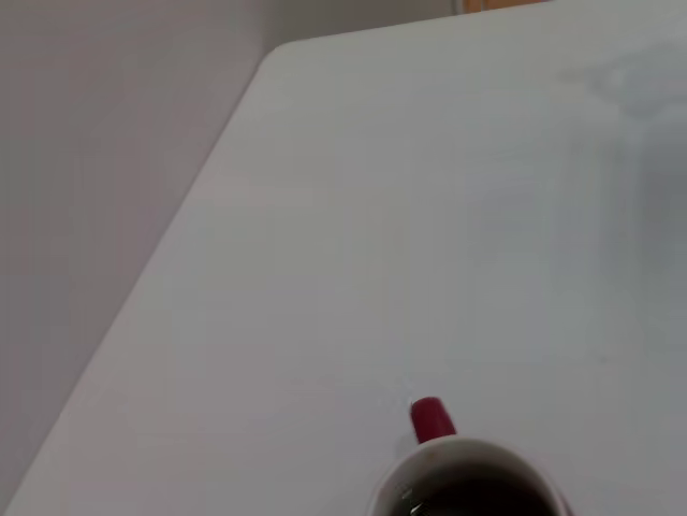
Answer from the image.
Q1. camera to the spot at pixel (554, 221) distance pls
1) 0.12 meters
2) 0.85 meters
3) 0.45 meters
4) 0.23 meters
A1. 3

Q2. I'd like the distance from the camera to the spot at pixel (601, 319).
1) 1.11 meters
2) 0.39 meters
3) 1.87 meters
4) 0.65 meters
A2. 2

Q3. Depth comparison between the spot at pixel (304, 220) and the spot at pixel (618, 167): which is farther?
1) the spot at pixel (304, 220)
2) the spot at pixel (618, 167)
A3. 1

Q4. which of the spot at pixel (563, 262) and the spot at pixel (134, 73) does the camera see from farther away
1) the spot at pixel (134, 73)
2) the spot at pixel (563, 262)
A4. 1

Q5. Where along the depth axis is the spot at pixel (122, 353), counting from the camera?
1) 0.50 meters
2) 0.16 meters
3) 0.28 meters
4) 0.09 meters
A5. 1

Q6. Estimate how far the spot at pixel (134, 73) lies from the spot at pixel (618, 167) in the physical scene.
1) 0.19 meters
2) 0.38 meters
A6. 2

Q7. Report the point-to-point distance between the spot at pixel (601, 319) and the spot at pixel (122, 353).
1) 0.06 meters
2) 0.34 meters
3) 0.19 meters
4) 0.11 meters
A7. 2

